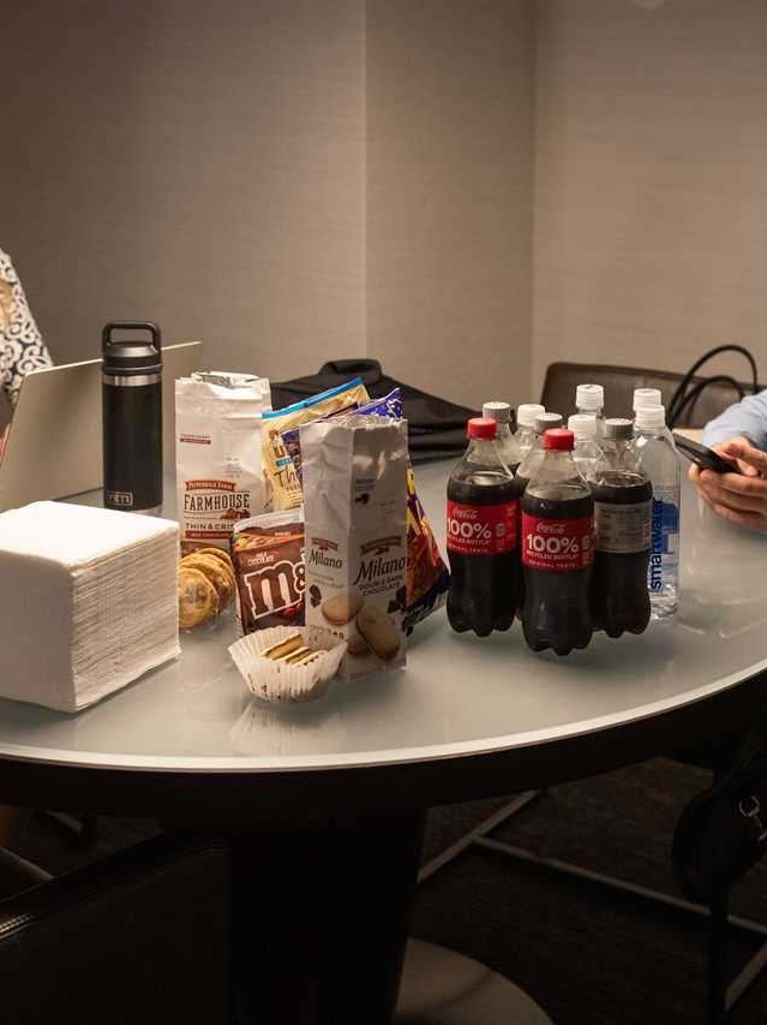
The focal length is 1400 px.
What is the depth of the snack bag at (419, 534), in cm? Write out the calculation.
Edges: (331, 387), (419, 621)
Real span ≈ 26.8 cm
Apparent span = sqrt((419 - 331)^2 + (621 - 387)^2) = 250 px
Depth = focal length * real span / apparent span = 1400 * 26.8 / 250 = 150.1 cm
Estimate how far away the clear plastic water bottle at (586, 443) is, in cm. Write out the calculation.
Edges: (582, 413), (589, 480)
Real span ≈ 7.5 cm
Apparent span = sqrt((589 - 582)^2 + (480 - 413)^2) = 67 px
Depth = focal length * real span / apparent span = 1400 * 7.5 / 67 = 156.7 cm
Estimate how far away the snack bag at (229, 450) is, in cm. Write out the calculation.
Edges: (224, 372), (224, 550)
Real span ≈ 20.1 cm
Apparent span = 550 - 372 = 178 px
Depth = focal length * real span / apparent span = 1400 * 20.1 / 178 = 158.1 cm
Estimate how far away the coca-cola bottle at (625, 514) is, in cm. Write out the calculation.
Edges: (621, 418), (624, 635)
Real span ≈ 22.7 cm
Apparent span = sqrt((624 - 621)^2 + (635 - 418)^2) = 217 px
Depth = focal length * real span / apparent span = 1400 * 22.7 / 217 = 146.5 cm
